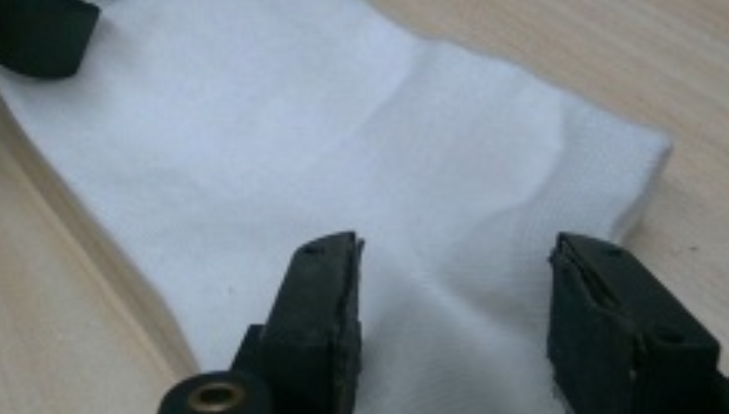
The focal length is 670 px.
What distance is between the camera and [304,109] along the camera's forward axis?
146mm

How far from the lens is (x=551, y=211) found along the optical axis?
4.10 inches

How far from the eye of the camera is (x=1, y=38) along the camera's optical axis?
0.148m

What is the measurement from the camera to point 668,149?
0.104 metres

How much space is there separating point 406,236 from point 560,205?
0.026 meters

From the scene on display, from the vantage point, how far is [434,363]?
9.6 cm

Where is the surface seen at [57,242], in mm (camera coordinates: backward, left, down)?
(-148, 66, 8)

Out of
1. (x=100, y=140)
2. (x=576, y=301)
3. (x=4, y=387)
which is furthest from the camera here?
(x=100, y=140)

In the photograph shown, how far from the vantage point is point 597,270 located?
0.273 ft

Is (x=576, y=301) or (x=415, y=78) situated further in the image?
(x=415, y=78)

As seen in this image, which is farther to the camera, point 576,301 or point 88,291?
point 88,291

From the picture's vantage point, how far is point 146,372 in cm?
12.7

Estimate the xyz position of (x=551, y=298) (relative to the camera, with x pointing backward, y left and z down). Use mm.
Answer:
(-94, -27, 13)

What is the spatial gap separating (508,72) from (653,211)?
3.9cm

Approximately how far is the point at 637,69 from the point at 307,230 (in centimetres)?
8.3

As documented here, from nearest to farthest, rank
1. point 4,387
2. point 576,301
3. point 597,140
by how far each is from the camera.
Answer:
point 576,301
point 597,140
point 4,387

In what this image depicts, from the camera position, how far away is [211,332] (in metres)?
0.108

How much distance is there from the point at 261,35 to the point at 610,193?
3.72 inches

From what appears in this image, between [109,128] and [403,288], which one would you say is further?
[109,128]

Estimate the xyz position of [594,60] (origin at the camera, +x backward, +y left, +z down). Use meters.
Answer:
(-0.150, -0.052, -0.033)

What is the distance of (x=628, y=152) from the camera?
104mm

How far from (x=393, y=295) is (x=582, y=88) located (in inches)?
2.86
